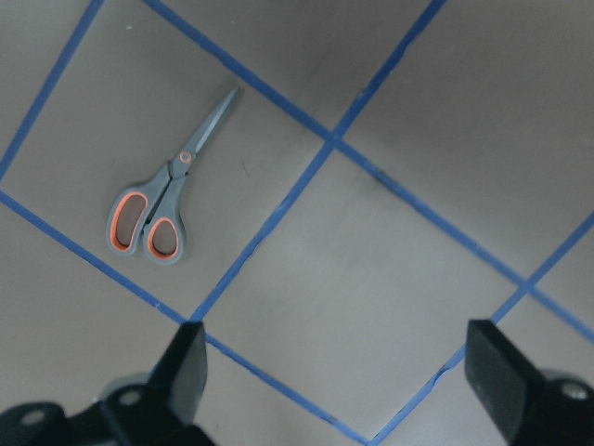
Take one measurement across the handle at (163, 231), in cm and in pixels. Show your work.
Real size ~ 7.2 cm
Endpoints: (163, 264), (165, 191)
Apparent size = sqrt((165 - 163)**2 + (264 - 191)**2) = 73 px
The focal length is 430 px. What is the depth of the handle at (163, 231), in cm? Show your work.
Distance = focal length * real size / apparent size = 430 * 7.2 / 73 = 42.4 cm
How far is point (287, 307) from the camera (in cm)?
43.5
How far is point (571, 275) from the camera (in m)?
0.412
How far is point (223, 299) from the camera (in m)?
0.437
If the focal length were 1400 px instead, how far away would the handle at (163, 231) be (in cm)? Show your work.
Distance = focal length * real size / apparent size = 1400 * 7.2 / 73 = 138.1 cm
